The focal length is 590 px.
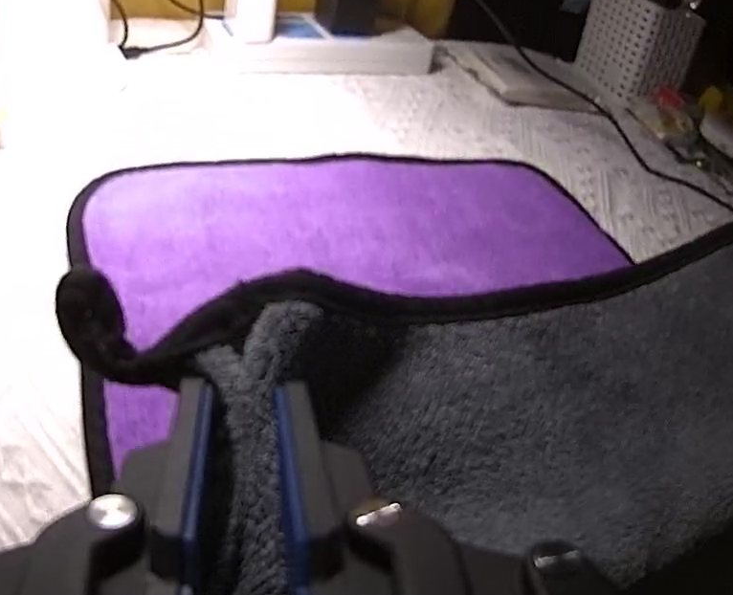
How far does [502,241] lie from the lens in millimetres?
312

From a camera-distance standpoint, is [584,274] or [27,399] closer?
[27,399]

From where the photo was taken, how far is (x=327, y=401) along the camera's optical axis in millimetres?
137

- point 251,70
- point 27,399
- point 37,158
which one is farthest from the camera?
point 251,70

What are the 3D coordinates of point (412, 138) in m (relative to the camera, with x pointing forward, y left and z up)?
(0.384, -0.033, 0.105)

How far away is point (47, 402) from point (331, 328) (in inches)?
4.44

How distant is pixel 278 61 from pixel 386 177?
0.149 meters

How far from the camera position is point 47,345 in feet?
0.643

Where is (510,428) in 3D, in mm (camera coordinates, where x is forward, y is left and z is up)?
(142, -37, -32)

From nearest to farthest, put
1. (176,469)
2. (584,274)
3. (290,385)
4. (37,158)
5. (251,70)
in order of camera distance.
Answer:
(176,469) < (290,385) < (37,158) < (584,274) < (251,70)

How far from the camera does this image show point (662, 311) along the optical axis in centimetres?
18.6

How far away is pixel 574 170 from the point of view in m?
0.410

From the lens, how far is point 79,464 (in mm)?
169

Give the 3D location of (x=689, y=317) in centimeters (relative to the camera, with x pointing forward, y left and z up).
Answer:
(18.6, -11.6, -0.9)

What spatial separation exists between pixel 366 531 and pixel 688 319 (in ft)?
0.517

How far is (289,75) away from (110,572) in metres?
0.401

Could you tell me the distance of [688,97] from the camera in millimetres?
537

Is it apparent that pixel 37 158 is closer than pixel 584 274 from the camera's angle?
Yes

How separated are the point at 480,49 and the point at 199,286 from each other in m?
0.404

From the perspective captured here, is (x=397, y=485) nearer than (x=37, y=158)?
Yes

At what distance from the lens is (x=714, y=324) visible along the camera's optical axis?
0.185m

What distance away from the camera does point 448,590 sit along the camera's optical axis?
0.225 feet

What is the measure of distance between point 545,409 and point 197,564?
100mm
